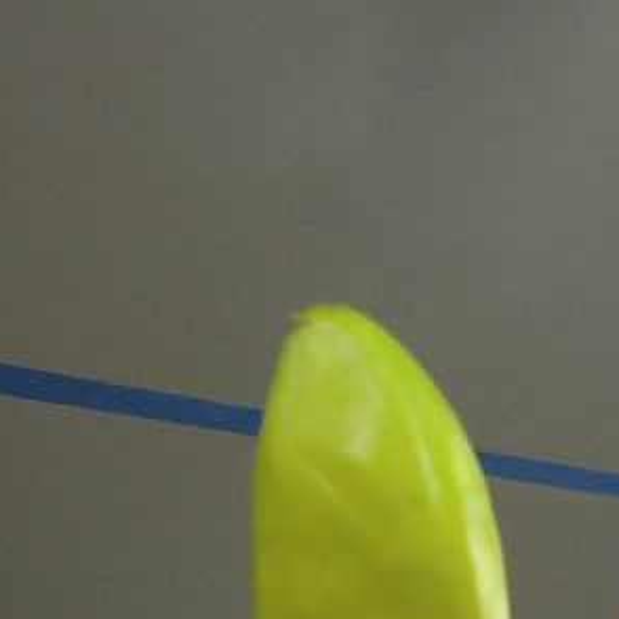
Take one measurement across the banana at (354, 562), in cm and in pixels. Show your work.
True size ≈ 3.9 cm
Opposite edges: (256, 573), (500, 547)
Size in the image = √((500 − 256)² + (573 − 547)²) = 245 px
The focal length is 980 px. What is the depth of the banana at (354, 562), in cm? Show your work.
Distance from the camera = focal length × true size / size in the image = 980 × 3.9 / 245 = 15.6 cm
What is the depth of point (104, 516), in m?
0.332
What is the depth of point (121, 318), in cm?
34.0
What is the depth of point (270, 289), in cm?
36.4
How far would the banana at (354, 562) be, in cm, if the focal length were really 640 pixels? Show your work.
Distance from the camera = focal length × true size / size in the image = 640 × 3.9 / 245 = 10.2 cm
